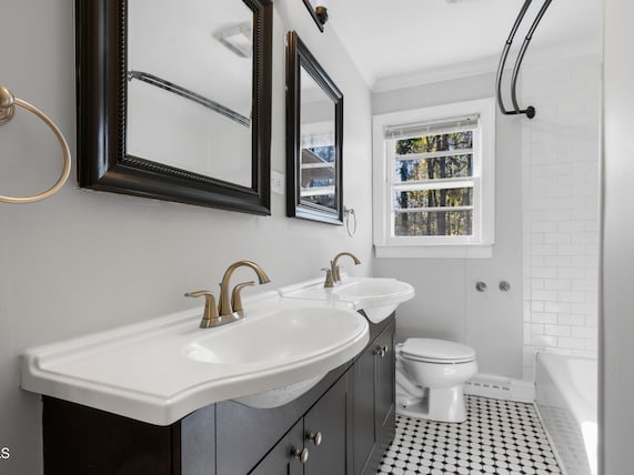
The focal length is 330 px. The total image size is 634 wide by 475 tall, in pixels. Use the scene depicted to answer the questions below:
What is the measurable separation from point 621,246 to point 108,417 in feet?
3.72

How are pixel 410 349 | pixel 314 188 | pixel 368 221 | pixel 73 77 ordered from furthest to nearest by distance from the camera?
1. pixel 368 221
2. pixel 410 349
3. pixel 314 188
4. pixel 73 77

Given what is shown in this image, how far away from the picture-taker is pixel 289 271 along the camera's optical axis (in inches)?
60.9

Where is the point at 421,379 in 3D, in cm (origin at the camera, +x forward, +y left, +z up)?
(211, -67, -90)

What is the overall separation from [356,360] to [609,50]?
124 centimetres

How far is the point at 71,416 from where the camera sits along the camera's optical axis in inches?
24.8

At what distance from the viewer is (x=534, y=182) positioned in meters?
2.35

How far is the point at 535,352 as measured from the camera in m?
2.34

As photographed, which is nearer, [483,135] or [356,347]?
[356,347]

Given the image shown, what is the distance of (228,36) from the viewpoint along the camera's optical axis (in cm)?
118

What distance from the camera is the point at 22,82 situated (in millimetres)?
652

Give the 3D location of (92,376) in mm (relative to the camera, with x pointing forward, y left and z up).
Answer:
(606, 395, -246)

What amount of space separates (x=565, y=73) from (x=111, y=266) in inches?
115

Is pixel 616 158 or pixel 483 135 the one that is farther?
pixel 483 135

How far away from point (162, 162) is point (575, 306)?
266cm

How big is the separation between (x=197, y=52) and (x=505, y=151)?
224cm

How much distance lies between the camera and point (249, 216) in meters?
1.29

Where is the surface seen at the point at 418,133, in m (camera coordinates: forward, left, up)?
(2.72, -0.83, 0.85)

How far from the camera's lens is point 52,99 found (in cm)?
70

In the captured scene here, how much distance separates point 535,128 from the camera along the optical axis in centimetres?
234

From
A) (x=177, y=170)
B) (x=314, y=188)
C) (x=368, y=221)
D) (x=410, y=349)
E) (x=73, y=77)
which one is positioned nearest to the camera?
(x=73, y=77)

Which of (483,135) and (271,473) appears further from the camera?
(483,135)

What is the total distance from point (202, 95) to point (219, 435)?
3.10ft
